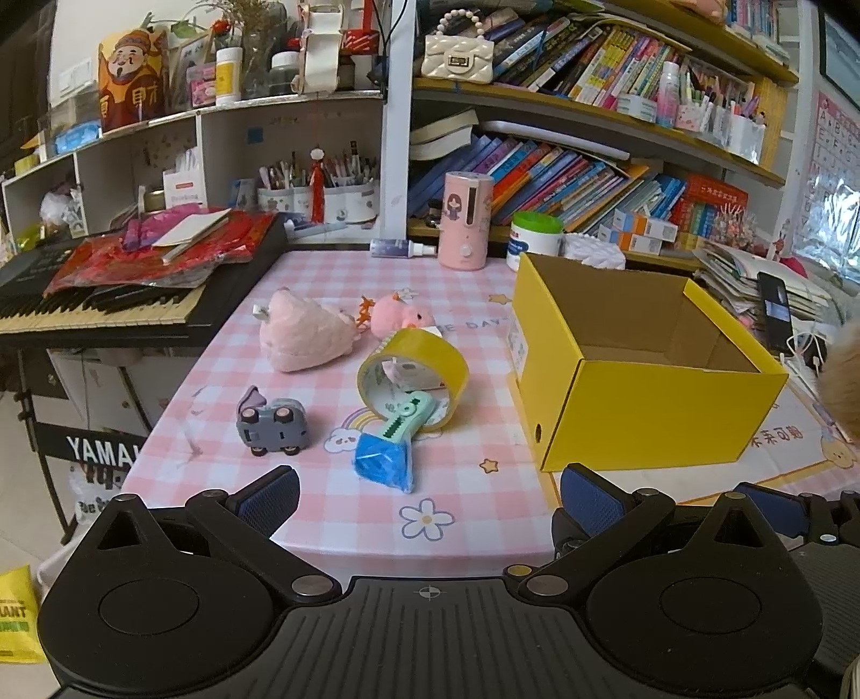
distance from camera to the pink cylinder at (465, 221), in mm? About 618 mm from the camera.
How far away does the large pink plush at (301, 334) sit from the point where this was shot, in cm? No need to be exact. That's 38 cm.
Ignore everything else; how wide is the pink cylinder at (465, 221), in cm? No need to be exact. Around 8 cm across.
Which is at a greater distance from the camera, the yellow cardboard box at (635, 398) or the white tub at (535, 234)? The white tub, I'd say.
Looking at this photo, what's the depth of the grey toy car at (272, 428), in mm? 306 mm from the camera.
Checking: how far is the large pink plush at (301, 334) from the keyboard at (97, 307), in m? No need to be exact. About 0.40 m, straight-line.
